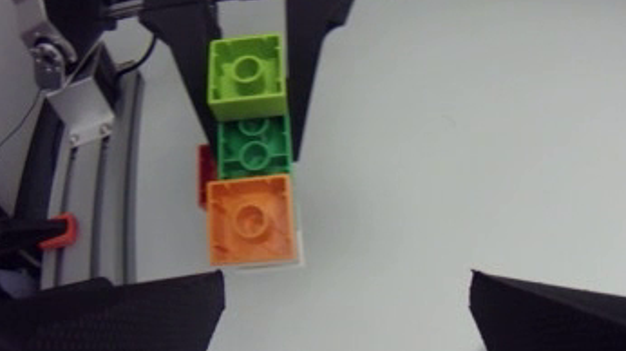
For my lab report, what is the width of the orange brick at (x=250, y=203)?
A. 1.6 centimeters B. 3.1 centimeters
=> B.
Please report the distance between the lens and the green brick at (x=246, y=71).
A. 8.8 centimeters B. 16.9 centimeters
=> B.
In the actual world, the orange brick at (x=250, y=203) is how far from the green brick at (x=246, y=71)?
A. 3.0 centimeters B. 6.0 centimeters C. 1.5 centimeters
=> B.
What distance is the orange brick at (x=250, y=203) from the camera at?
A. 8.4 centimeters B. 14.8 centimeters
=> B.
